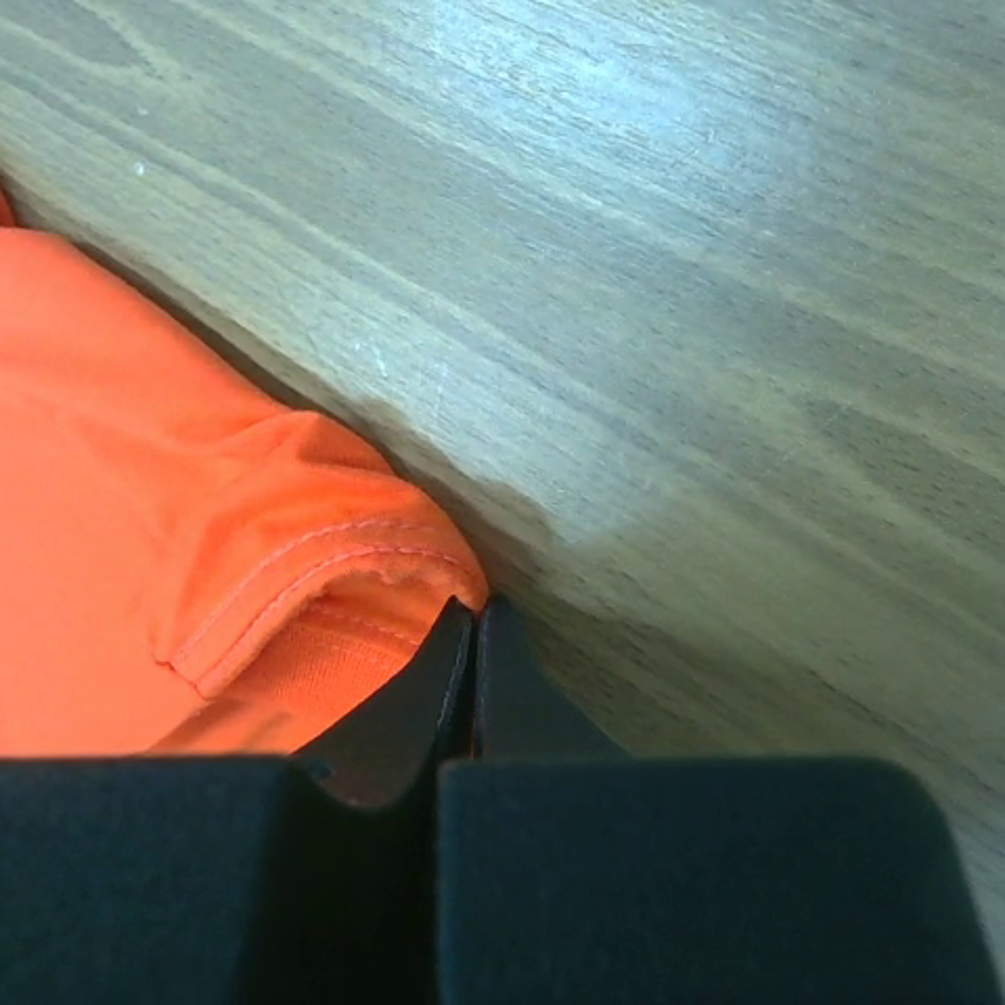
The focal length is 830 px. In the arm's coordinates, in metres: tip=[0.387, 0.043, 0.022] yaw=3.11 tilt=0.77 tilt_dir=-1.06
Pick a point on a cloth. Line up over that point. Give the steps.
Cloth: pixel (103, 553)
Where the gripper would land: (494, 607)
Gap right in the picture ≈ -0.091 m
Gap up in the picture ≈ 0.002 m
Picture right, in the arm's axes = (cos(yaw), sin(yaw)) = (cos(3.11), sin(3.11)) = (-1.000, 0.032)
Picture up, in the arm's axes = (-sin(yaw), cos(yaw)) = (-0.032, -1.000)
Move = gap right · picture right + gap up · picture up = -0.091 · (-1.000, 0.032) + 0.002 · (-0.032, -1.000) = (0.091, -0.005) m
Goal = tip + move = (0.387, 0.043) + (0.091, -0.005) = (0.478, 0.038) m
Length of the move = √(0.091² + (-0.005)²) = 0.091 m
Lined up before moving (within 0.02 m)? 0.091 ≥ 0.02, so no
